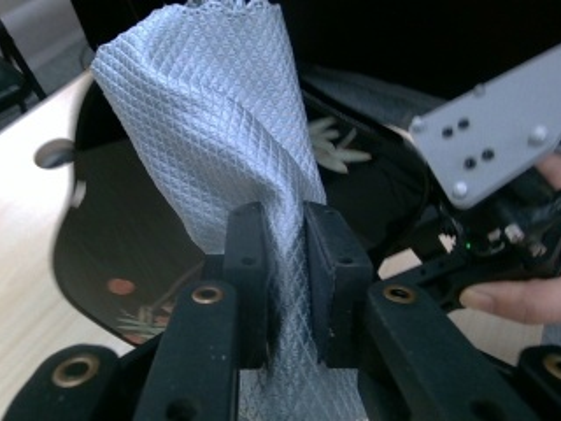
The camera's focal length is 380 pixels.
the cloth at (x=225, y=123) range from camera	9.8 centimetres.
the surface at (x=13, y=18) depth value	134.5 centimetres.
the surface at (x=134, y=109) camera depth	10.2 centimetres.
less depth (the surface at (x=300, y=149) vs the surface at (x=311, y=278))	The surface at (x=311, y=278).
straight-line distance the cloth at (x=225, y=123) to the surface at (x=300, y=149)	2.5 centimetres.
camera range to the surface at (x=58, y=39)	154.4 centimetres.
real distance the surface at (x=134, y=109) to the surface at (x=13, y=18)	172.8 centimetres.
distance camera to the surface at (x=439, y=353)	5.7 centimetres.
